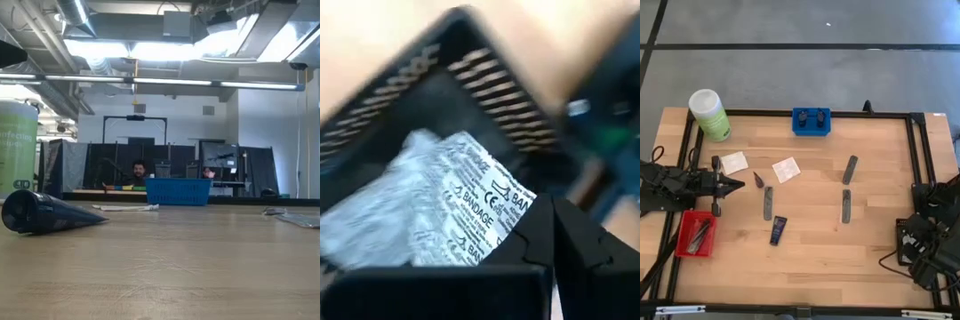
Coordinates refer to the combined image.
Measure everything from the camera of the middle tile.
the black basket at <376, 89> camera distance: 13.0 cm
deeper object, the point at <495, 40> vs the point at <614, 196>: The point at <614, 196>
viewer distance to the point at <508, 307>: 3.5 cm
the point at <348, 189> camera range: 17.4 cm
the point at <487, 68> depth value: 14.8 cm
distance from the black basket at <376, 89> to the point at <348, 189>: 7.0 cm
